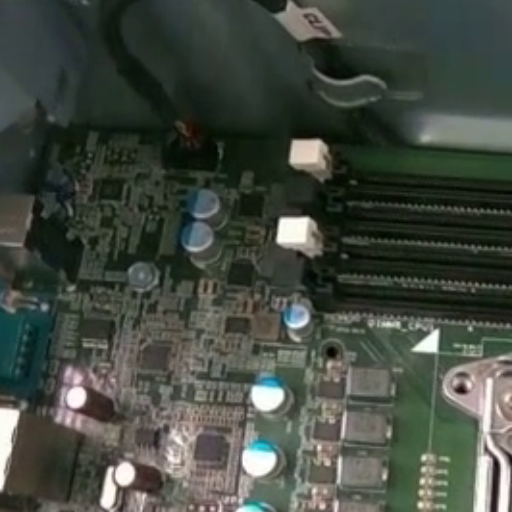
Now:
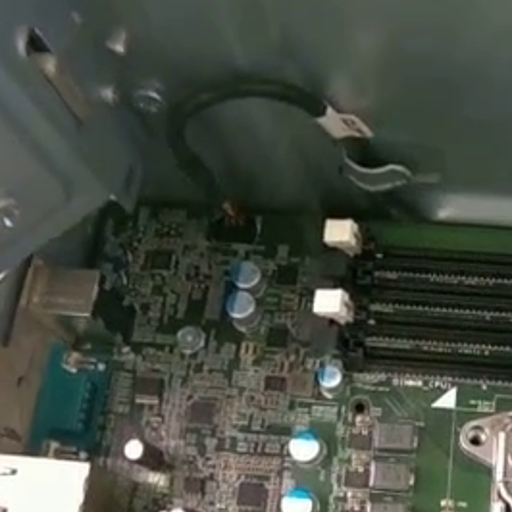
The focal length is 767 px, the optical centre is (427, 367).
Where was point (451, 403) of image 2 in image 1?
[433, 347]
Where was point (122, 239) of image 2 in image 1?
[67, 166]
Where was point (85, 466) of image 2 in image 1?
[14, 414]
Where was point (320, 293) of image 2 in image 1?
[284, 222]
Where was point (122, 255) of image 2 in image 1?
[67, 183]
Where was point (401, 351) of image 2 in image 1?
[377, 288]
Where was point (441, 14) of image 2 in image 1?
out of view
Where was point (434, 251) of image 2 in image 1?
[415, 178]
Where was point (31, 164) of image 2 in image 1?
out of view
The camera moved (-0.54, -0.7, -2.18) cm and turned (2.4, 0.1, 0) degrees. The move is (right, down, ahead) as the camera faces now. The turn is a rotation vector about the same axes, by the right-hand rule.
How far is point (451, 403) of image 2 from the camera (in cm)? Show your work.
In image 1: (433, 347)
Lens distortion: small
Without the rotation = (433, 347) rotated by (-2.4, -0.1, 0) degrees = (432, 379)
Disparity in y = 379 - 403 = -24 px
Pixels from centre = 379 - 367 = 12 px
Depth = (focal length * move down - pixels from centre * move ahead) / disparity = (767 * (-0.7) - 12 * (-2.18)) / (-24) = (-536.9 - (-26.16)) / (-24) = -510.74 / (-24) = 21.3 cm
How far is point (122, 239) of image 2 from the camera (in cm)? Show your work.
In image 1: (67, 166)
Lens distortion: small
Without the rotation = (67, 166) rotated by (-2.4, -0.1, 0) degrees = (69, 200)
Disparity in x = 69 - 122 = -53 px
Pixels from centre = 69 - 427 = -358 px
Depth = (focal length * move right - pixels from centre * move ahead) / disparity = (767 * (-0.54) - (-358) * (-2.18)) / (-53) = (-414.18 - 780.44) / (-53) = -1194.62 / (-53) = 22.5 cm
